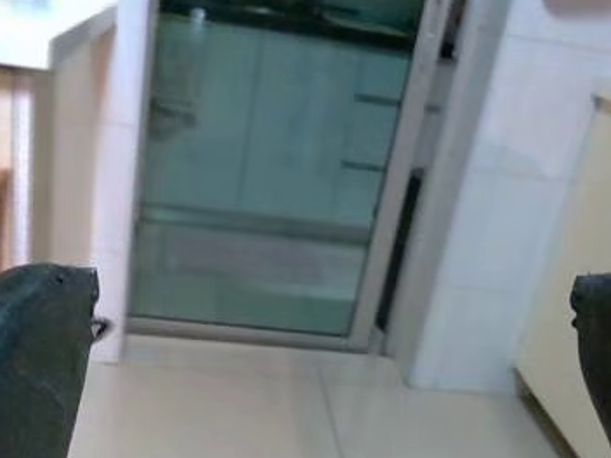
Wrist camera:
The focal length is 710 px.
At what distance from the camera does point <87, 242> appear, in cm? 123.6
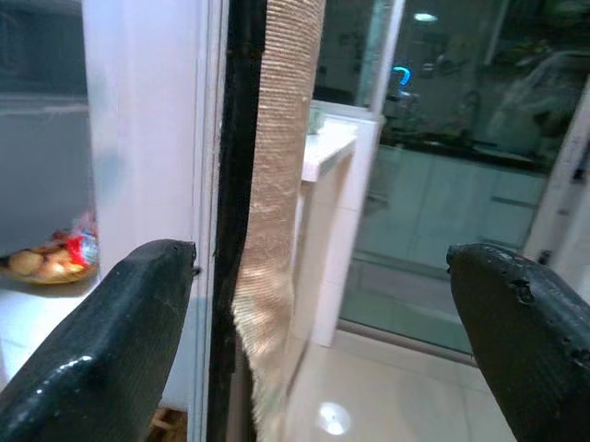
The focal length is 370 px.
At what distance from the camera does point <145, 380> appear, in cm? 6.7
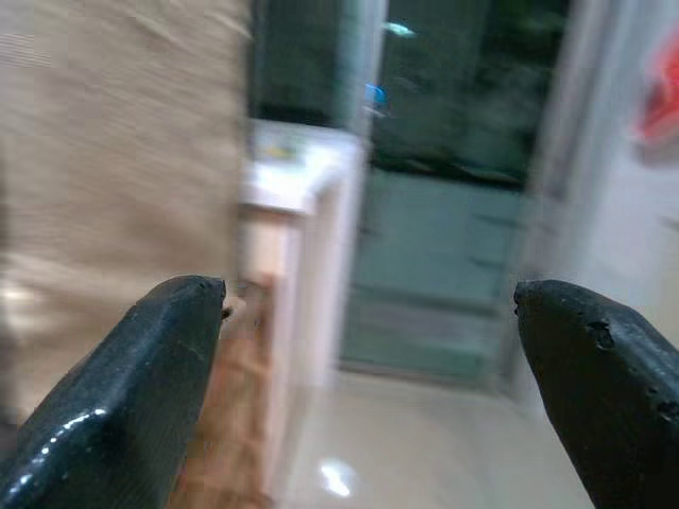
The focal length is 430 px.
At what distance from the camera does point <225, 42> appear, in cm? 40.6
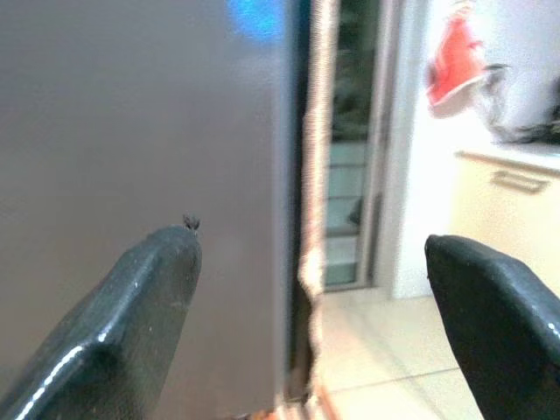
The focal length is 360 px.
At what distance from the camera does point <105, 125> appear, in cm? 23.8
